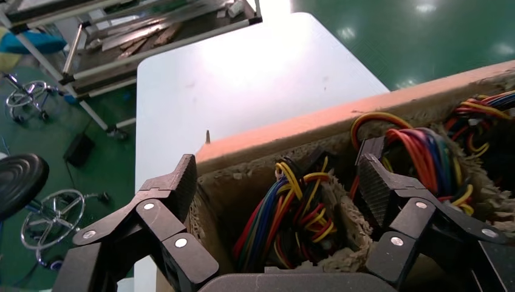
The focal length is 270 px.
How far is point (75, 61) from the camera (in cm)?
151.0
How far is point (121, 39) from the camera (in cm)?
163.1
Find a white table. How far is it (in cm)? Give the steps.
Position in the image: (181, 97)
Edges: (136, 126), (343, 45)
Span in pixels = sqrt((343 - 136)^2 + (126 - 45)^2) = 222 px
True span: about 58.4 cm
Distance = focal length * true span / span in pixels = 270 * 58.4 / 222 = 71.0 cm
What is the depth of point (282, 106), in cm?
61.3
